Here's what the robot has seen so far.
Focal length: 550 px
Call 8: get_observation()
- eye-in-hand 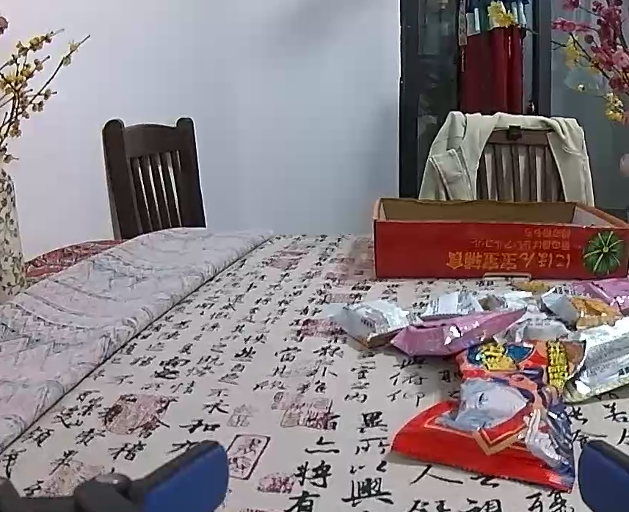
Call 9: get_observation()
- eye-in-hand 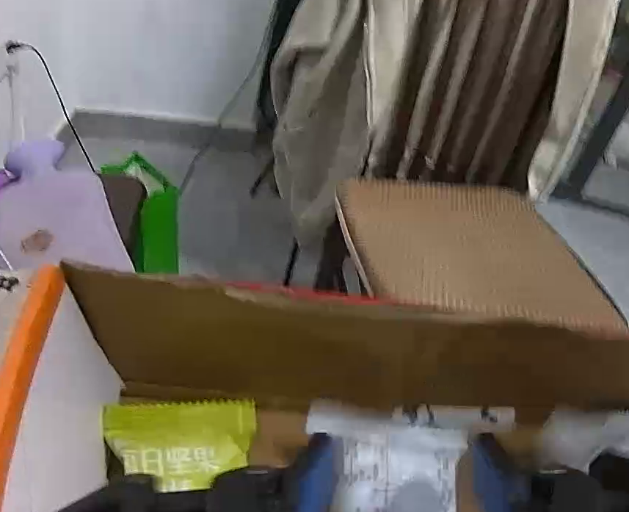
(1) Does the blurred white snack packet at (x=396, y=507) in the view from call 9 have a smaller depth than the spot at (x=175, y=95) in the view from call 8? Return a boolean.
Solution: True
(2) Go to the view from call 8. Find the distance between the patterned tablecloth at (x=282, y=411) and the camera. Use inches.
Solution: 13.7in.
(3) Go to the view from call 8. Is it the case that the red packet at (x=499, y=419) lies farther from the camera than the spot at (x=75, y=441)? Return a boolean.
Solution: False
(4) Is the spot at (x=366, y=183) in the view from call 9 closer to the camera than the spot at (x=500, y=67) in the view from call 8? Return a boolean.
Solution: True
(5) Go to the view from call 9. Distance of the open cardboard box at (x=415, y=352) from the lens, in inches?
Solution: 7.5in.
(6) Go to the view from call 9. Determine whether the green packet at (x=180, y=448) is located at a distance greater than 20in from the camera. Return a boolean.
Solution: False
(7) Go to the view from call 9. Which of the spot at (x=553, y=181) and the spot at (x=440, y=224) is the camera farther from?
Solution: The spot at (x=553, y=181).
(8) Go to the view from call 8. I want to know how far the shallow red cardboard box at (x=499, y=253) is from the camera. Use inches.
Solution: 24.5in.
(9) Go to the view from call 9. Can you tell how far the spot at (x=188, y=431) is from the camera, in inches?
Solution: 7.0in.
